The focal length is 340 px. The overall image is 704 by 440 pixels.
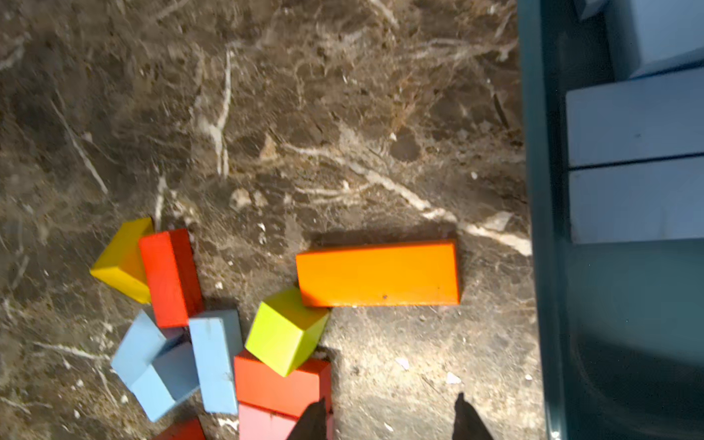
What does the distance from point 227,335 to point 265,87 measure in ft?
0.48

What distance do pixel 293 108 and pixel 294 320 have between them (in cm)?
11.2

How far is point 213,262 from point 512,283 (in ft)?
0.62

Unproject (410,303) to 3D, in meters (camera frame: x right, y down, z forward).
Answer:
(0.030, 0.040, 0.169)

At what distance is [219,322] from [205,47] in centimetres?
16.1

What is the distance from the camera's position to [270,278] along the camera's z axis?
22.0cm

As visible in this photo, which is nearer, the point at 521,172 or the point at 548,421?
the point at 548,421

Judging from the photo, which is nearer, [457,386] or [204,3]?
[457,386]

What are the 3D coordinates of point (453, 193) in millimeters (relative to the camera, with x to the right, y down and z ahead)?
(53, -12, 167)

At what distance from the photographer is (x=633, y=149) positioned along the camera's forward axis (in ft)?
0.40

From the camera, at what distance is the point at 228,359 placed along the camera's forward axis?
221 mm

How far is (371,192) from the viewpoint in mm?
186

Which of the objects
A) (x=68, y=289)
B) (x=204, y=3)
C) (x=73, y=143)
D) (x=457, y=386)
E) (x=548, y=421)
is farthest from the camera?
(x=68, y=289)

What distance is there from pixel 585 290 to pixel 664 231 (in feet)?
0.13

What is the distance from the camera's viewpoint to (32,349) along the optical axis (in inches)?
13.30

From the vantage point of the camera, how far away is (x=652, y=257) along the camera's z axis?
0.436 ft

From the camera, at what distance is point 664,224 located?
0.389 ft

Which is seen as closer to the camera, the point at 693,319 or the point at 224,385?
the point at 693,319

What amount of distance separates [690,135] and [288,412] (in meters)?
0.23

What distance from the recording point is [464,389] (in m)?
0.17

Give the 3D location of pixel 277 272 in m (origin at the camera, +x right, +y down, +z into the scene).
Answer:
(-0.046, 0.031, 0.217)

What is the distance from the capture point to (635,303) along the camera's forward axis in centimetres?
13.7

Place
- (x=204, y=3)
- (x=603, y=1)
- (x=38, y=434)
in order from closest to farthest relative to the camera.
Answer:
(x=603, y=1) < (x=204, y=3) < (x=38, y=434)
